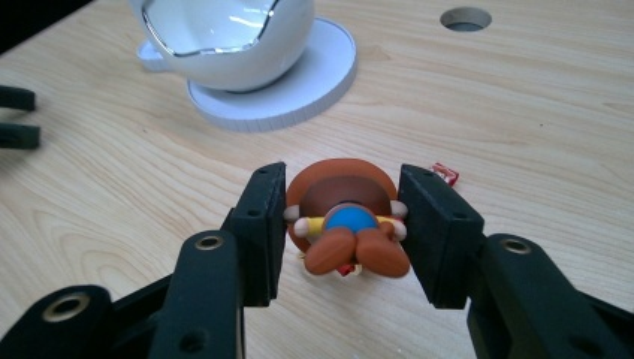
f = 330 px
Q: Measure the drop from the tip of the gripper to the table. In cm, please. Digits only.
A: 9.8
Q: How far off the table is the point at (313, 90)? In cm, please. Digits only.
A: 1.5
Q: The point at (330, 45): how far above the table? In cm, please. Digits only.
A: 1.5
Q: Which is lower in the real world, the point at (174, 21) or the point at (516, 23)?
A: point at (516, 23)
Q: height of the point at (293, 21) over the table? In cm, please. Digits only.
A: 7.2
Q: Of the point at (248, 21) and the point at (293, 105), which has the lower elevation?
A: point at (293, 105)
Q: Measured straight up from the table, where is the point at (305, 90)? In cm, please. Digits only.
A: 1.5
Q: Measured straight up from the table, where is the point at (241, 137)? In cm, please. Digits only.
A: 0.0
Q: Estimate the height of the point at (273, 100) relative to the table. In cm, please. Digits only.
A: 1.5
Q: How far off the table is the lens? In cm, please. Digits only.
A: 19.3
